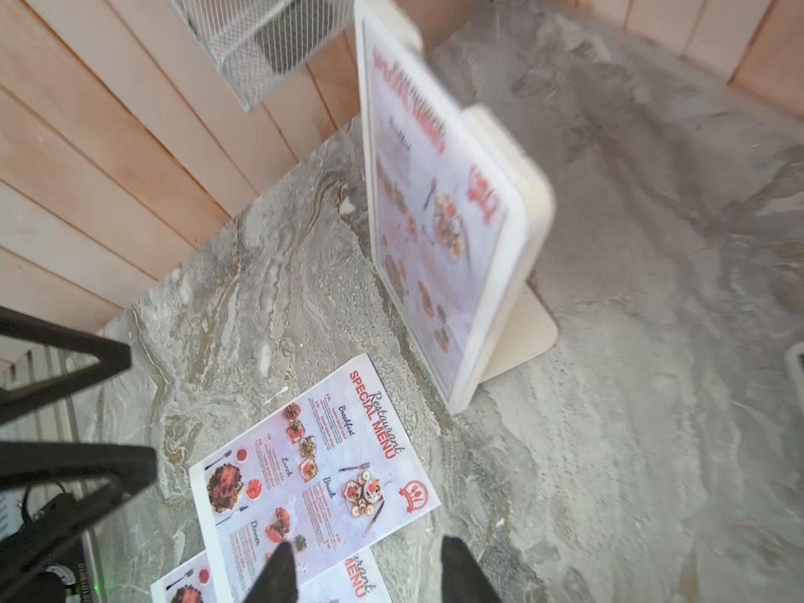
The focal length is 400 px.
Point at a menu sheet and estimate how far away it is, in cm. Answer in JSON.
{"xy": [319, 481], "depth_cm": 34.5}
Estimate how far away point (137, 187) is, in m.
0.446
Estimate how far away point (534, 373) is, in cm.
31.7
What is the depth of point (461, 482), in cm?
30.9
